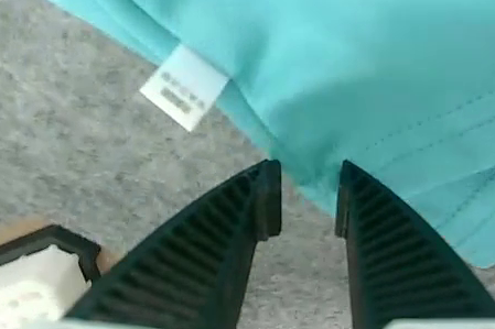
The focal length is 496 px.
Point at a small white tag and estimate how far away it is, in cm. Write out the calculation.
Pixel: (184, 87)
Edge pixels: (164, 111), (206, 61)
Span in pixels = √((206 - 164)² + (111 - 61)²) = 65 px
True span ≈ 1.7 cm
Distance from the camera = focal length × true span / span in pixels = 496 × 1.7 / 65 = 13.0 cm
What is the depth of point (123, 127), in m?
0.141
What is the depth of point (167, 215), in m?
0.158
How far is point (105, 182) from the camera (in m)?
0.153
